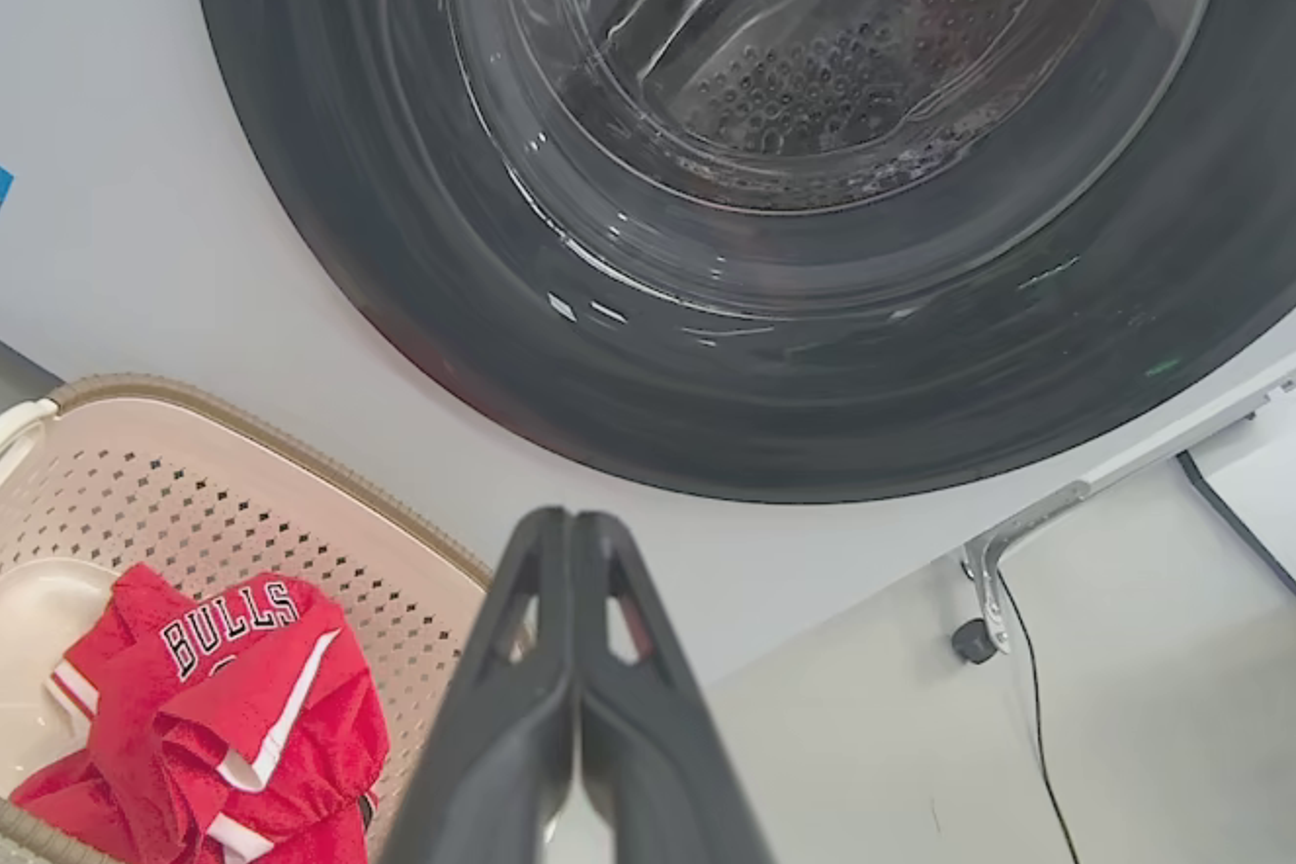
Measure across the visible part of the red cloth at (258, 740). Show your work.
Physical size ≈ 15.0 cm
Endpoints: (61, 665), (371, 784)
Size in the image = √((371 − 61)² + (784 − 665)²) = 332 px
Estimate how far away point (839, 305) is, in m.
0.417
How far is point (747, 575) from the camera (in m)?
0.532
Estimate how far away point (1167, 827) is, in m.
1.264
